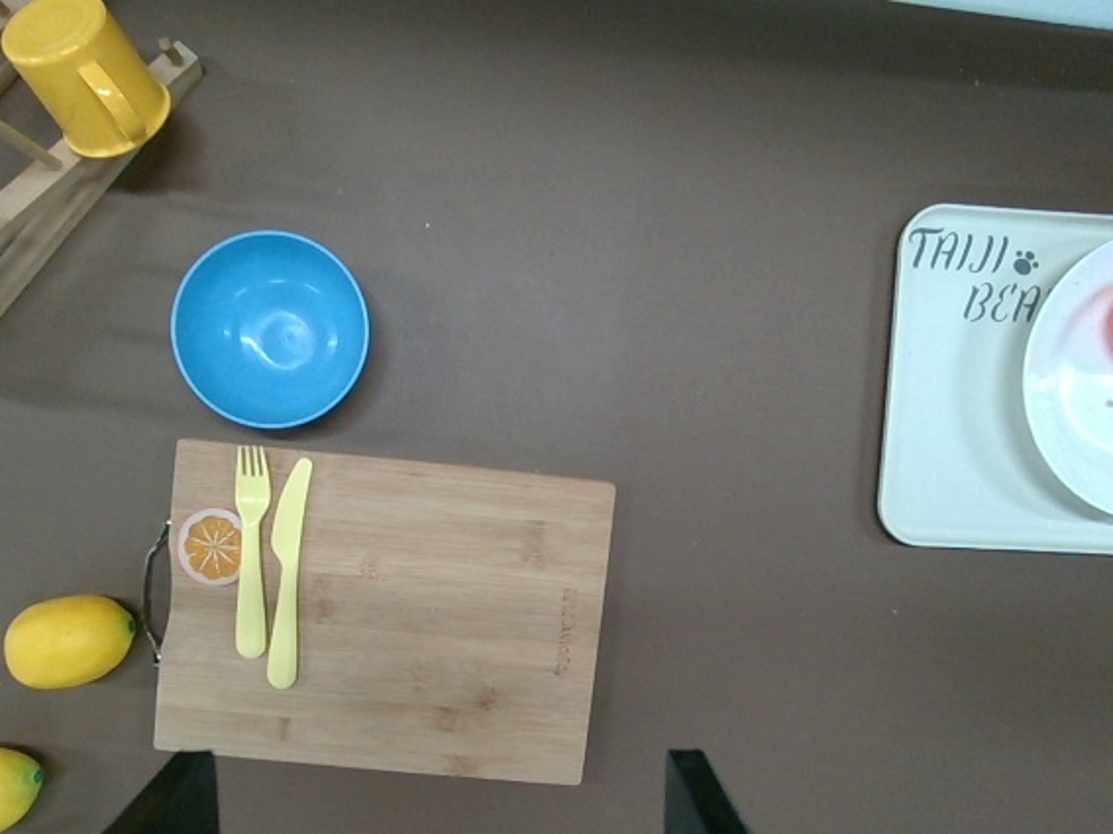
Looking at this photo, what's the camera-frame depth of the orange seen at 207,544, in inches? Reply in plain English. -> The orange seen at 207,544 lies at roughly 22.2 inches from the camera.
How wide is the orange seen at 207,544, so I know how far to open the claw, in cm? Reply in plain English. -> The breadth of the orange seen at 207,544 is about 4.6 centimetres.
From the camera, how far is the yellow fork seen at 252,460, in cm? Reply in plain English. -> From the lens, the yellow fork seen at 252,460 is about 56.1 centimetres away.
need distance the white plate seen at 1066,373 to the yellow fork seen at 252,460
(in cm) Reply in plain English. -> In the real scene, the white plate seen at 1066,373 and the yellow fork seen at 252,460 are separated by 63.8 centimetres, point to point.
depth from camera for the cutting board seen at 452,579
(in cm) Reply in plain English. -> The cutting board seen at 452,579 is at a depth of 57.7 centimetres.
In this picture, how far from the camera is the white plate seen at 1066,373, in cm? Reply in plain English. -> The distance from the camera to the white plate seen at 1066,373 is 59.8 centimetres.
